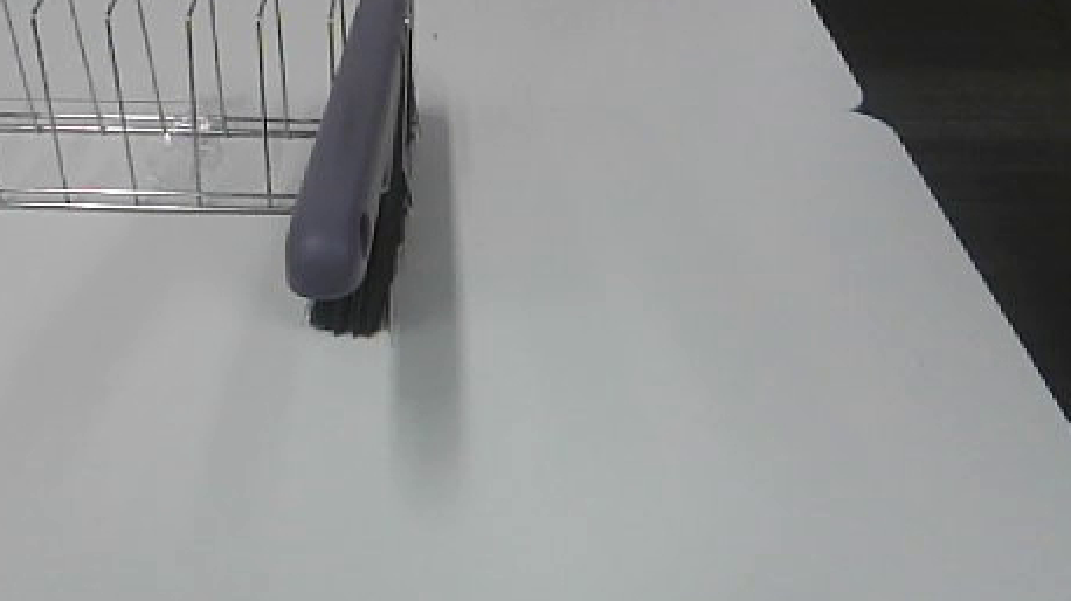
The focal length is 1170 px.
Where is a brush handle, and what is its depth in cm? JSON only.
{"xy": [333, 223], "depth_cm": 41.6}
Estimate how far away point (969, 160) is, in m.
2.134
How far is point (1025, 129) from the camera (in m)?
2.213
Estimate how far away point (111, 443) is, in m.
0.508
